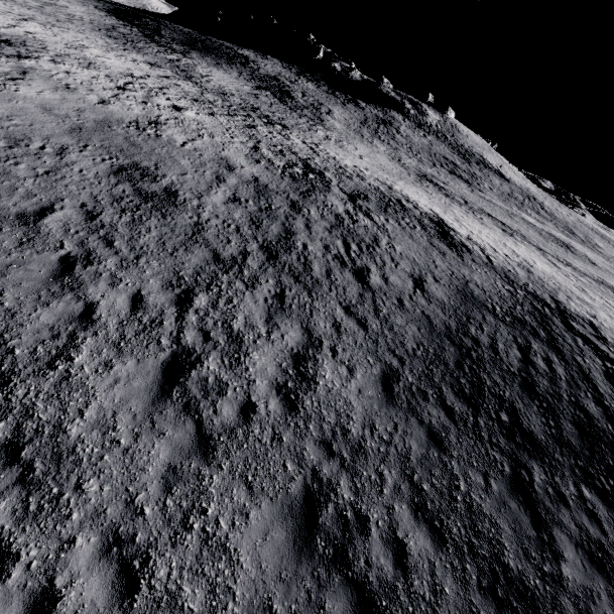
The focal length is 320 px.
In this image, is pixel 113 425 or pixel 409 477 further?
pixel 409 477

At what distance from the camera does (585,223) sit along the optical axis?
69.9 m

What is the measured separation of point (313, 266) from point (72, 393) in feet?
27.5

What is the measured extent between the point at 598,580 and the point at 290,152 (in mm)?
24066

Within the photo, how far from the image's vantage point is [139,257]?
9.38 metres

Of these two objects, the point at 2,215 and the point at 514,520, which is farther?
the point at 2,215

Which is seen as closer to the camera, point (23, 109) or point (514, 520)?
point (514, 520)

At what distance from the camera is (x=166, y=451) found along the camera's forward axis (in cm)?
628

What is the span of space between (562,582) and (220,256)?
467 inches

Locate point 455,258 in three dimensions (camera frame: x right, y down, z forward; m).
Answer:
(8.25, -2.72, 17.98)

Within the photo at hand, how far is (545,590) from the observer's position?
6.79 metres

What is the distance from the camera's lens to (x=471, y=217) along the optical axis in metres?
31.8

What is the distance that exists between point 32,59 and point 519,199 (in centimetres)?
6899

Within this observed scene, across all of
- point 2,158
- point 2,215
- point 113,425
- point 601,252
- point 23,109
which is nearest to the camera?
point 113,425

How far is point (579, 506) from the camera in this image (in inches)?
334

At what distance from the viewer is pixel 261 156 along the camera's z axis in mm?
19076

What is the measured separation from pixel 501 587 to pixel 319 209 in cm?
1476

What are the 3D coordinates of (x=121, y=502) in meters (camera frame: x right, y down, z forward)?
(-3.15, 3.31, 5.51)

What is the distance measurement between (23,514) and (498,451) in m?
10.4

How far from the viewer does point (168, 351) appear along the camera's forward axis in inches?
304

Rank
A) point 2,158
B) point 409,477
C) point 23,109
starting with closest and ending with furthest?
point 409,477 → point 2,158 → point 23,109

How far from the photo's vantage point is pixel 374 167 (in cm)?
3340

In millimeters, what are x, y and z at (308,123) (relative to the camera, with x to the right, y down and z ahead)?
(127, -22649, 39372)
